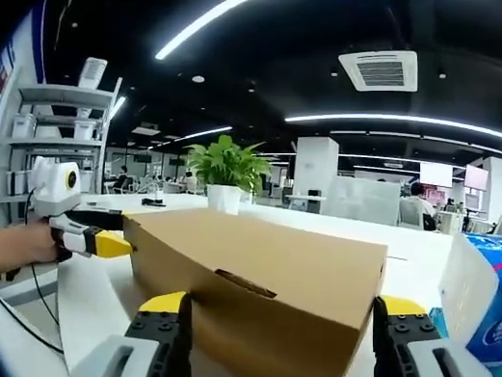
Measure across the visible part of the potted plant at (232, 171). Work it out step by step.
Actual size ~ 27.7 cm
Opposite edges: (204, 183), (265, 159)
Size in the image = sqrt((265 - 204)**2 + (183 - 159)**2) = 66 px
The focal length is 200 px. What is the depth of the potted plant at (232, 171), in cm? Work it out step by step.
Distance from the camera = focal length * actual size / size in the image = 200 * 27.7 / 66 = 83.9 cm
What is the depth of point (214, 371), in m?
0.110
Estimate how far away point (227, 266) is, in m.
0.112
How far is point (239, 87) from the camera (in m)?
3.098
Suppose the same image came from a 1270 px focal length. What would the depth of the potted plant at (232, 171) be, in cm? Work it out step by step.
Distance from the camera = focal length * actual size / size in the image = 1270 * 27.7 / 66 = 533.0 cm
